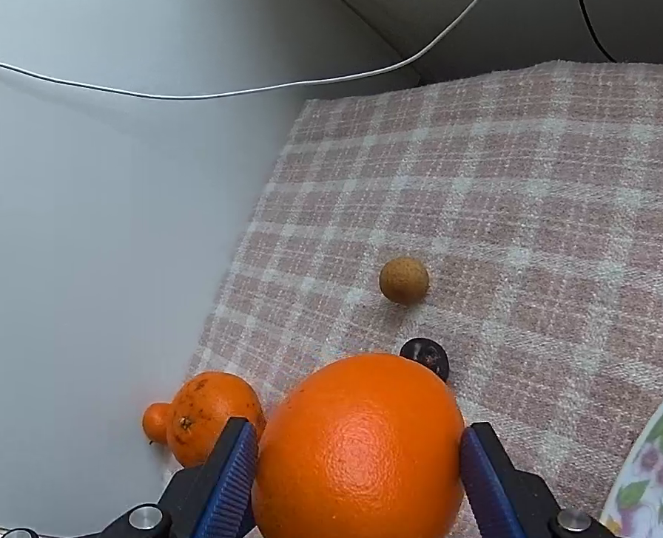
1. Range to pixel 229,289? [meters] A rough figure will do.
0.38 m.
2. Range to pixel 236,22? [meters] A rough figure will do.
0.37 m.
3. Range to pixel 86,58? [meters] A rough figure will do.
0.30 m.
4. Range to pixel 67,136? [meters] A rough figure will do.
0.30 m.
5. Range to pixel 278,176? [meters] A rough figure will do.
0.40 m.
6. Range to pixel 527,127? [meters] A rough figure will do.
0.23 m.
